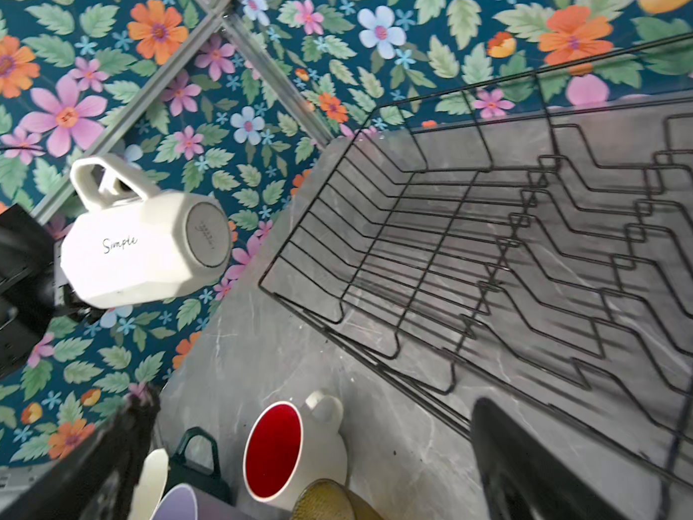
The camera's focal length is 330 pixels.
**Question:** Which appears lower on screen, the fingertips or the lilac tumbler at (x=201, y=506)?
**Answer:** the lilac tumbler at (x=201, y=506)

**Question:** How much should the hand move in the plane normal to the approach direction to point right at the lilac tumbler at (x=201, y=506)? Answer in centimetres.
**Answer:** 9.3 cm to the left and 26.6 cm down

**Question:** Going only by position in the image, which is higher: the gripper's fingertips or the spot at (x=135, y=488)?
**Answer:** the gripper's fingertips

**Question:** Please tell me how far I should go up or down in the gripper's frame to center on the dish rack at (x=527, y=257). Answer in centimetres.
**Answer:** 10.8 cm down

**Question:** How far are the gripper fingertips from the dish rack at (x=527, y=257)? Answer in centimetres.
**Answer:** ~36.1 cm

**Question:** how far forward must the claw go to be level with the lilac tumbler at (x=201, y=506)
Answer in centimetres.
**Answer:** ~10.3 cm

